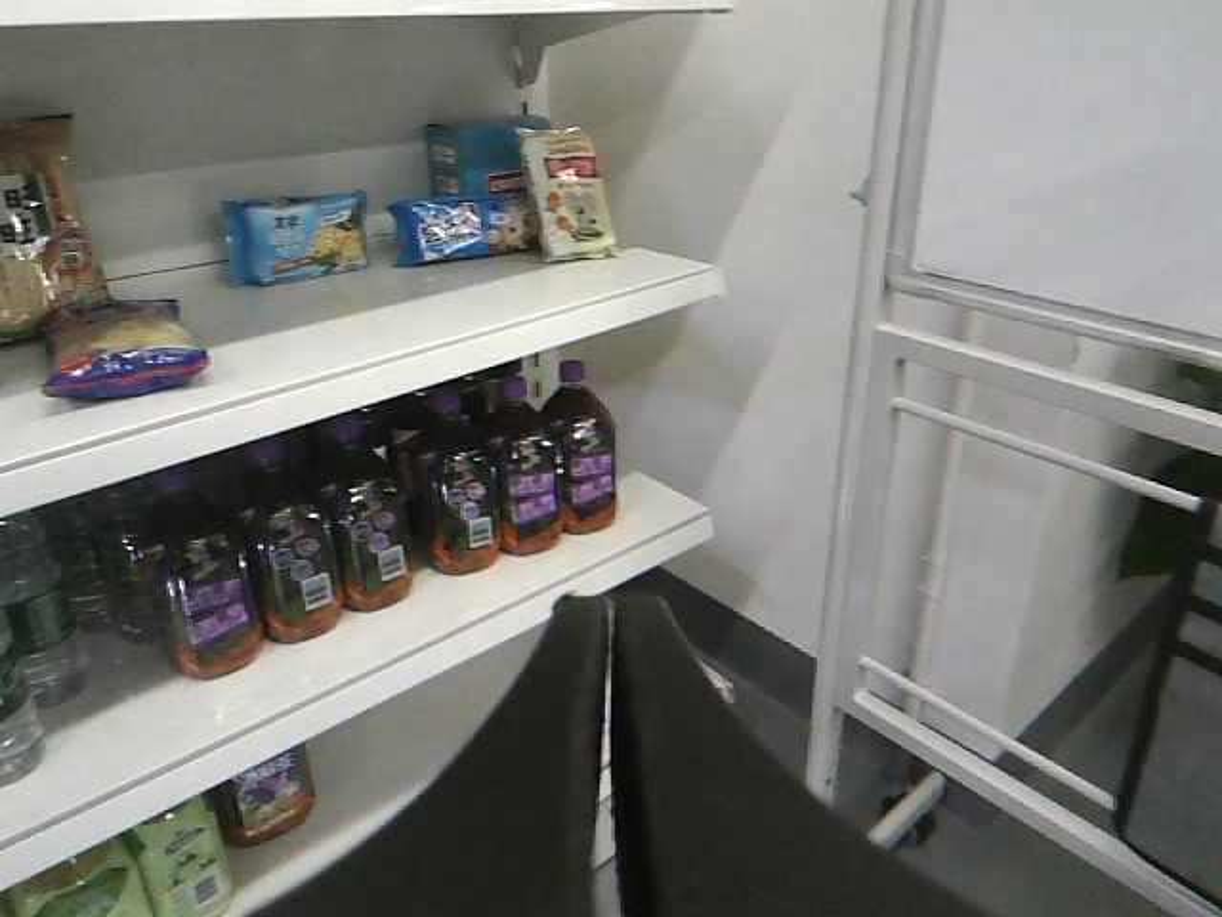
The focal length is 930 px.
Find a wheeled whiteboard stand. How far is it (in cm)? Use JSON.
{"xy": [881, 673], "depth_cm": 89.7}
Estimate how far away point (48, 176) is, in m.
0.845
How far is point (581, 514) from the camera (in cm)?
107.8
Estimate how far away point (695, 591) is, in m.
1.522
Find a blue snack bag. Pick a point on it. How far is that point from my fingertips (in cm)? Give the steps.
Where the fingertips would meet: at (612, 662), depth ≈ 12.0 cm
Blue snack bag: at (281, 239), depth ≈ 98.4 cm
Ahead = object depth − fingertip depth = 98.4 − 12.0 = 86.4 cm
Right of the fingertips ≈ -34.5 cm
Down from the fingertips ≈ -22.8 cm
Distance = √(ahead² + right² + down²) = √(86.4² + (-34.5)² + (-22.8)²) = 95.8 cm
